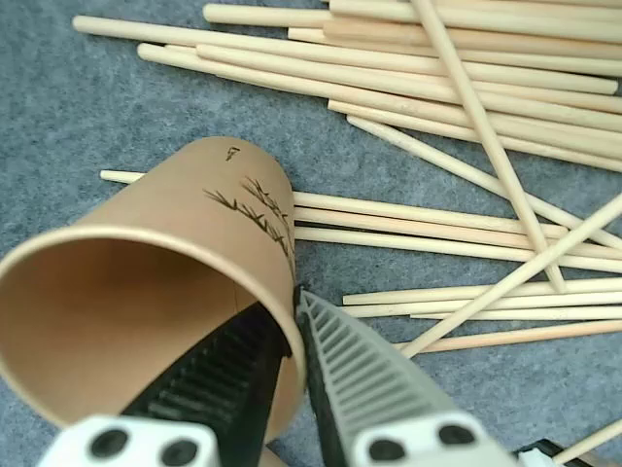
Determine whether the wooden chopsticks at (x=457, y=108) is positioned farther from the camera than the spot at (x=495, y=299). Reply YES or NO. NO
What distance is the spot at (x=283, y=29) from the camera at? That's 157 millimetres.
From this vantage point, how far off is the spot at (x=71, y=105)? About 176 millimetres.
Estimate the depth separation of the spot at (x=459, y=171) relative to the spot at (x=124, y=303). Roughly 26 millimetres.
